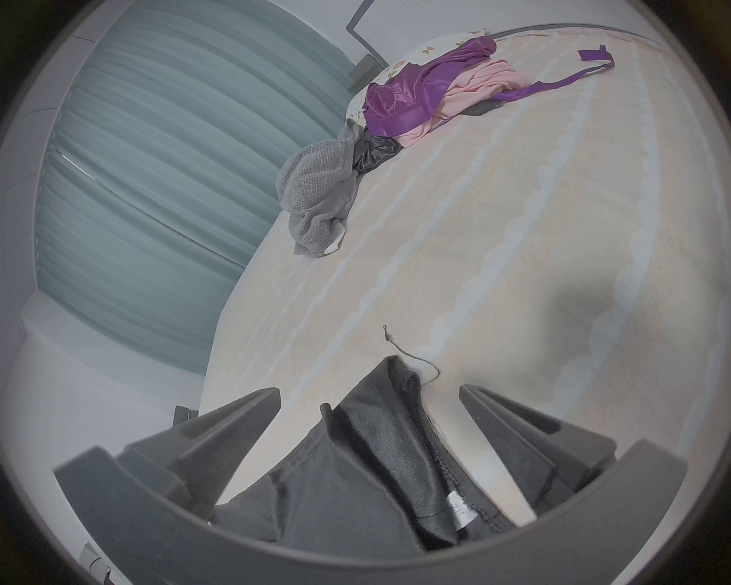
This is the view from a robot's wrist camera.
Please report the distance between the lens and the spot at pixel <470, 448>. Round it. It's 8 centimetres away.
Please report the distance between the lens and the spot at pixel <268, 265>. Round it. It's 59 centimetres away.
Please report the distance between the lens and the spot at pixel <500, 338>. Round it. It's 10 centimetres away.
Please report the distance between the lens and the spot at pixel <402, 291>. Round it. It's 16 centimetres away.
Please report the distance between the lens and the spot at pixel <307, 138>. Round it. It's 108 centimetres away.
